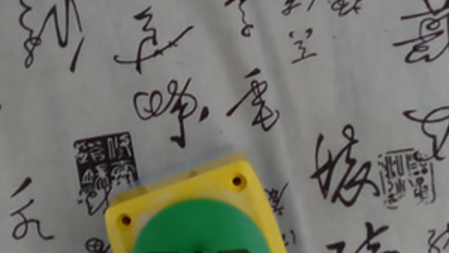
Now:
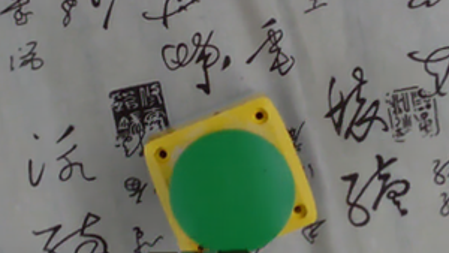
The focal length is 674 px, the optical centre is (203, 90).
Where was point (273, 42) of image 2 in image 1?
[256, 94]
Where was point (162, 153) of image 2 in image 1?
[125, 219]
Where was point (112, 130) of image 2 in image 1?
[75, 184]
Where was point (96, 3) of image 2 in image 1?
[63, 43]
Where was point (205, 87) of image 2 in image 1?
[180, 140]
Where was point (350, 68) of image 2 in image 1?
[341, 125]
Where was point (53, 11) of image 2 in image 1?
[14, 50]
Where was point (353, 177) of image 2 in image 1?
[340, 246]
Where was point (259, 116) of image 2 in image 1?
[237, 181]
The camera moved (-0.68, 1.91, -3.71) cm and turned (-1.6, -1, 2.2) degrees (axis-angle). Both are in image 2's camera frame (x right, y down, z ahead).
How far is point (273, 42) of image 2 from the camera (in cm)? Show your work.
Same point in image 1: (256, 94)
Lens distortion: small
With the camera's turn undone = (256, 94) rotated by (1.6, 1, -2.2) degrees = (268, 73)
Parallax in y = 73 − 42 = 31 px
Pixels from centre = 73 − 90 = -17 px
Depth = (focal length × move down − pixels from centre × move ahead) ÷ parallax = (674 × 1.91 − (-17) × (-3.71)) ÷ 31 = (1287.34 − 63.07) ÷ 31 = 1224.27 ÷ 31 = 39.5 cm
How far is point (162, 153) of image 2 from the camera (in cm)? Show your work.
Same point in image 1: (125, 219)
Lens distortion: small
With the camera's turn undone = (125, 219) rotated by (1.6, 1, -2.2) degrees = (142, 202)
Parallax in y = 202 − 153 = 49 px
Pixels from centre = 202 − 90 = 112 px
Depth = (focal length × move down − pixels from centre × move ahead) ÷ parallax = (674 × 1.91 − 112 × (-3.71)) ÷ 49 = (1287.34 − (-415.52)) ÷ 49 = 1702.86 ÷ 49 = 34.8 cm
